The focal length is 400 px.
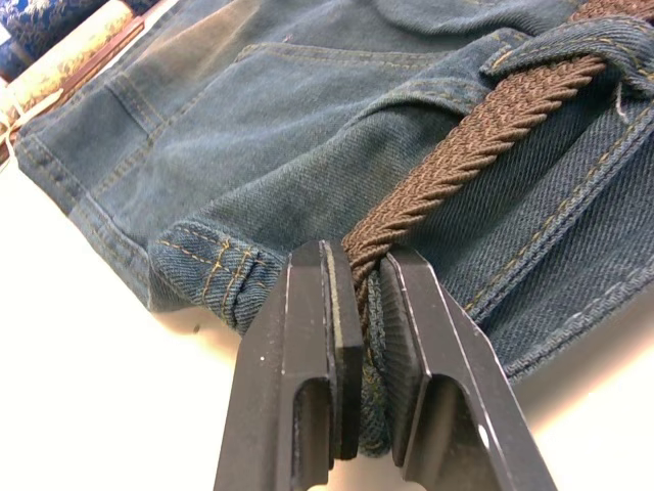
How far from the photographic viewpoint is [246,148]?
6.20 inches

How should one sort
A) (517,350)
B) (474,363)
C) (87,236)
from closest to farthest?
(474,363), (517,350), (87,236)

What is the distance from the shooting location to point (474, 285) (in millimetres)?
86

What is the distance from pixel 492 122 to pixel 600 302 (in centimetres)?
4.4

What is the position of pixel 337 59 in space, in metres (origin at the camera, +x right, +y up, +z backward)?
(0.005, 0.076, -0.168)

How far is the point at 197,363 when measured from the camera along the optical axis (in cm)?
12.8

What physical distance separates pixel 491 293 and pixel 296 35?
0.17m

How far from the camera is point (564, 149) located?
90 millimetres

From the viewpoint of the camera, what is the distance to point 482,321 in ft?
0.28

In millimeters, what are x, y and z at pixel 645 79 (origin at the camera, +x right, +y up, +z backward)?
(65, 33, -81)

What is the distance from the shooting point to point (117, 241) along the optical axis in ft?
0.56

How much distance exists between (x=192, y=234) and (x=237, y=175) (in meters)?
0.04

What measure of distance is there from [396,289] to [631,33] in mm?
75

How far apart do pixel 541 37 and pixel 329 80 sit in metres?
0.08

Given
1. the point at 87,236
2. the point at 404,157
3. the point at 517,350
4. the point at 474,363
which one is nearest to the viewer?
the point at 474,363

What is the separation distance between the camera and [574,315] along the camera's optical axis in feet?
0.25

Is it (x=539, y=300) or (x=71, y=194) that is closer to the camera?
(x=539, y=300)

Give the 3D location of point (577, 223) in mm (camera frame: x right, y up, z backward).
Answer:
(54, 4, -84)

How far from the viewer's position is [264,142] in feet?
0.51

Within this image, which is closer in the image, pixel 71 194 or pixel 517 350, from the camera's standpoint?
pixel 517 350

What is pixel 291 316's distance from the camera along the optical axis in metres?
0.07

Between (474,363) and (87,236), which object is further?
(87,236)
